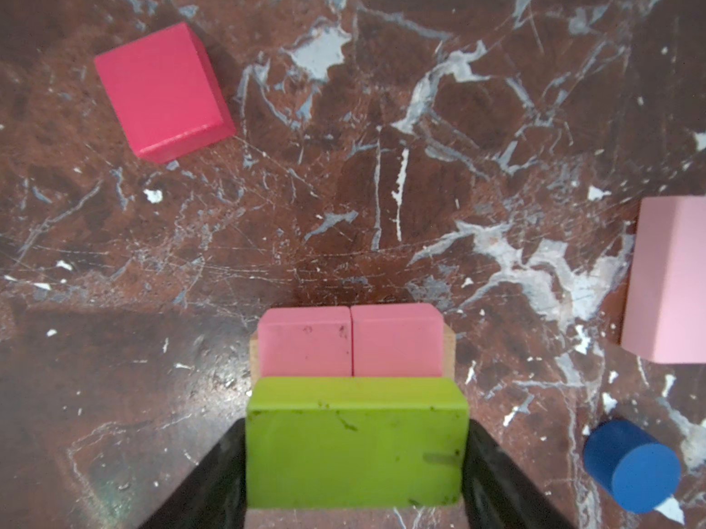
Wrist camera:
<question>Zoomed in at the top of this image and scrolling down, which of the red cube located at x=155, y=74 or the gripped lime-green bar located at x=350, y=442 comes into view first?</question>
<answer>the red cube</answer>
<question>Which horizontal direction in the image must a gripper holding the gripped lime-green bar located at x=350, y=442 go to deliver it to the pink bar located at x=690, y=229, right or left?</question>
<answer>right</answer>
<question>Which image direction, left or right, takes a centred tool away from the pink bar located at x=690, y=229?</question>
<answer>left</answer>
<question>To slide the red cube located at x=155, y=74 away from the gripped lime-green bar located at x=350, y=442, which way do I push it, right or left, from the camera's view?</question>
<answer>left</answer>
